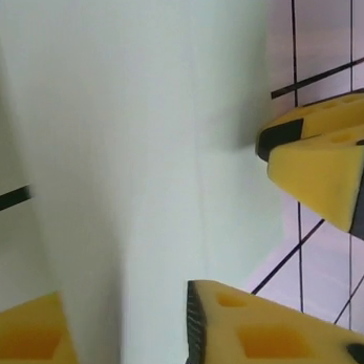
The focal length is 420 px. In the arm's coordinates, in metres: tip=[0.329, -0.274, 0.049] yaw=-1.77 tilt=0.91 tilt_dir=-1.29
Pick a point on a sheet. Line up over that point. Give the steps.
Sheet: at (127, 51)
Spot straight below the gripper: (46, 257)
Offset right in the picture ≈ 0.031 m
Offset up in the picture ≈ 0.061 m
Picture right, in the arm's axes = (cos(yaw), sin(yaw)) = (cos(-1.77), sin(-1.77)) = (-0.198, -0.980)
Picture up, in the arm's axes = (-sin(yaw), cos(yaw)) = (0.980, -0.198)
Move = offset right × picture right + offset up × picture up = 0.031 × (-0.198, -0.980) + 0.061 × (0.980, -0.198) = (0.054, -0.042) m
Goal = tip + move = (0.329, -0.274) + (0.054, -0.042) = (0.383, -0.316) m
Distance to move = √(0.054² + (-0.042)²) = 0.068 m
Already lined up (within 0.02 m)? 0.068 ≥ 0.02, so no
